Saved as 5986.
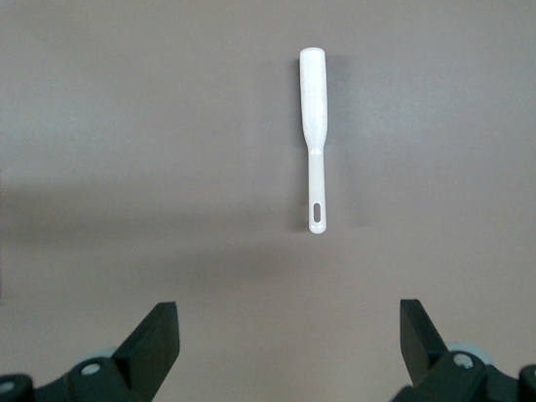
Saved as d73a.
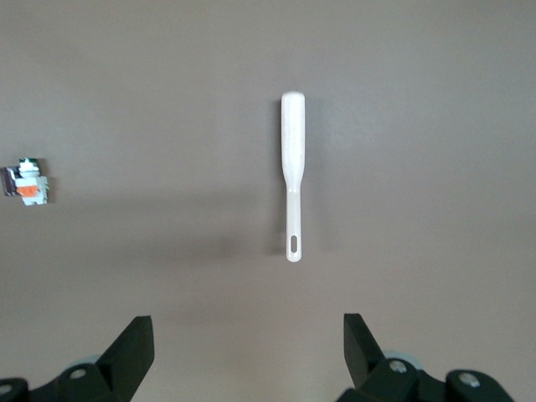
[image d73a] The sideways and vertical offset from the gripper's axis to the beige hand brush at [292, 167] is 51 mm right and 73 mm up.
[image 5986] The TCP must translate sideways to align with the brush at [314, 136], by 15 mm right.
